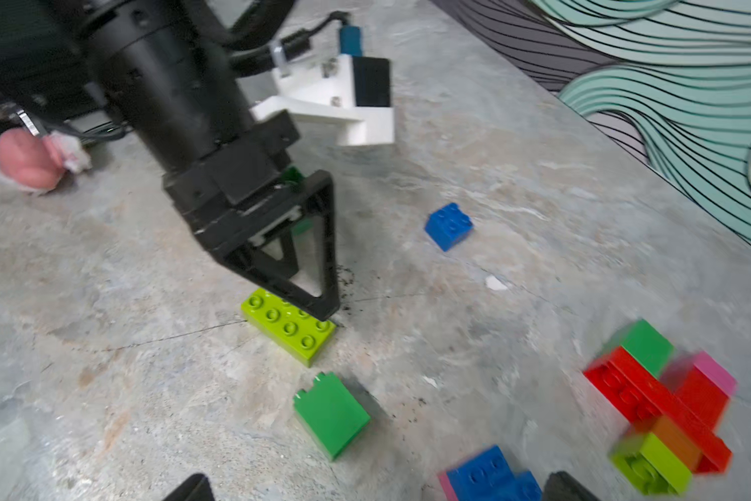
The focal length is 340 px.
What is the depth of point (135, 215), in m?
0.287
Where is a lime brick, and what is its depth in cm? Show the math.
Location: (641, 456)
Opposite edges: (633, 485), (668, 449)
Size in the image = √((668 - 633)² + (485 - 449)²) = 50 px
Actual size ≈ 3.6 cm
Depth = focal length · actual size / size in the image = 340 · 3.6 / 50 = 24.5 cm
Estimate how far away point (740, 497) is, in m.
0.267
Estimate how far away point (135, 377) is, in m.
0.231
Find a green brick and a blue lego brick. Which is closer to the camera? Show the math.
Green brick: pixel (333, 416), depth ≈ 21.2 cm
Blue lego brick: pixel (450, 225), depth ≈ 31.4 cm
Compare the depths: 21.2 < 31.4
Closer: green brick
